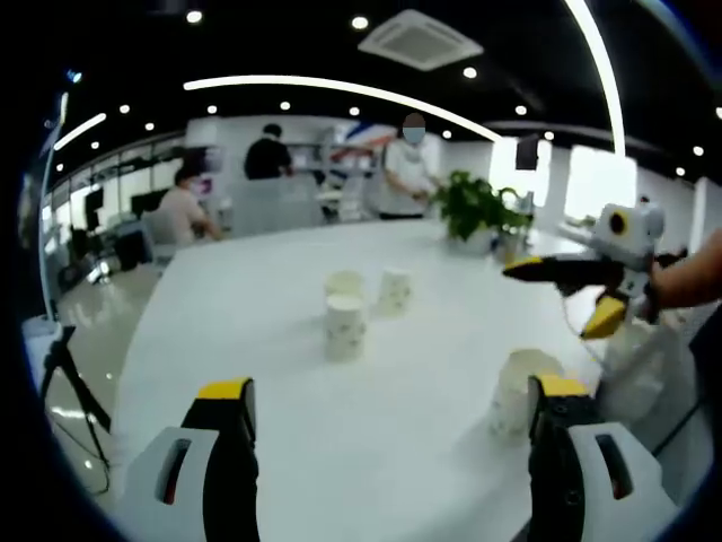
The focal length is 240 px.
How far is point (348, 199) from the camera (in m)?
2.716
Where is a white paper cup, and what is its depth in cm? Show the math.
Location: (344, 322)
Edge pixels: (325, 328), (366, 328)
Size in pixels = 366 − 325 = 41 px
True size ≈ 5.6 cm
Depth = focal length × true size ÷ size in pixels = 240 × 5.6 ÷ 41 = 32.8 cm
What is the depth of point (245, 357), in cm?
30.8
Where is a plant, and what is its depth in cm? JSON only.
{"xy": [472, 206], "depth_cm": 75.0}
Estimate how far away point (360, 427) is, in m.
0.231
